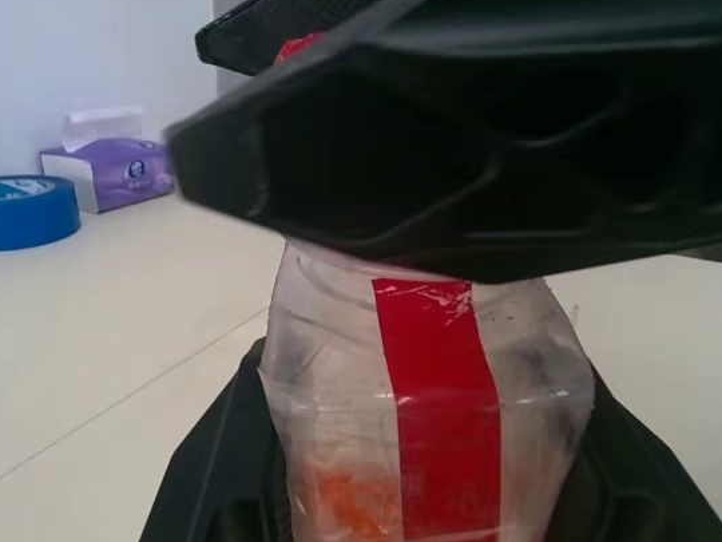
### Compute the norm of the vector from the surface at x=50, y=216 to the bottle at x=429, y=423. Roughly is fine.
Straight line: 0.55 m.

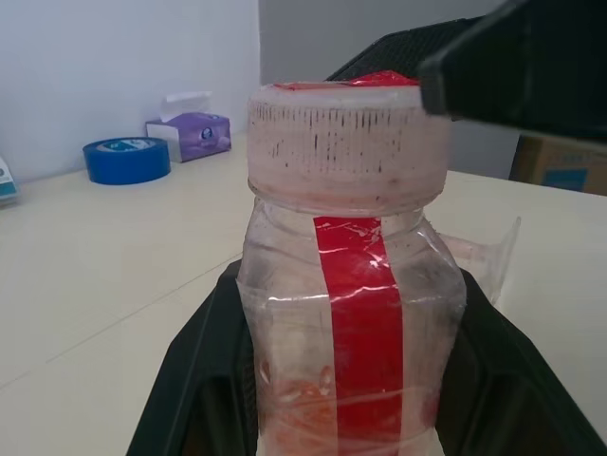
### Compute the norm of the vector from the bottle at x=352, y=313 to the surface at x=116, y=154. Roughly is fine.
Straight line: 0.55 m.

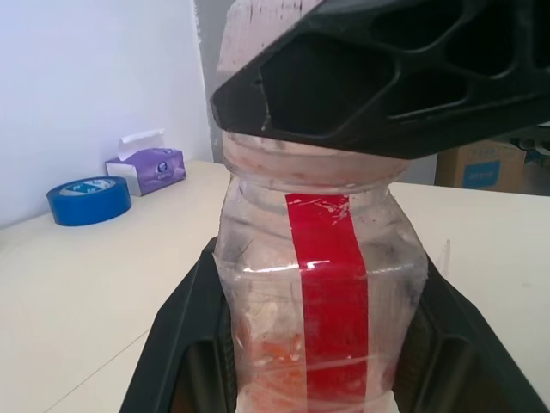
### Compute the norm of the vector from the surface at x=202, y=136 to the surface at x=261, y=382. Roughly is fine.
Straight line: 0.83 m.

